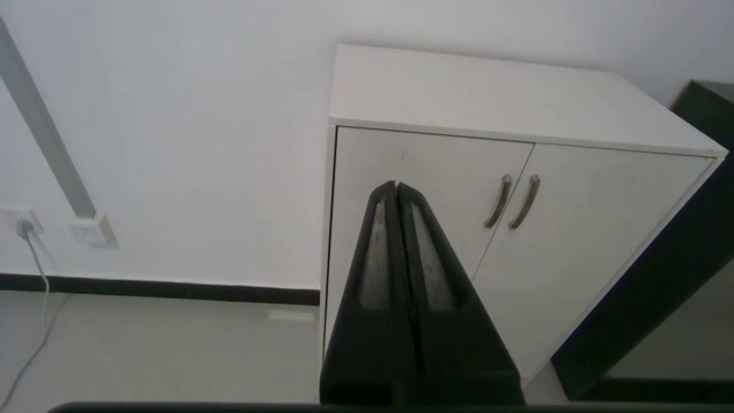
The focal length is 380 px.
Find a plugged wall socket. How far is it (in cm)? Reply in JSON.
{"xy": [90, 228], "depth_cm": 76.4}
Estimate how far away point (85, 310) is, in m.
0.899
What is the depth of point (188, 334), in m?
0.883
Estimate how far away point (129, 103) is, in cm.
61.4
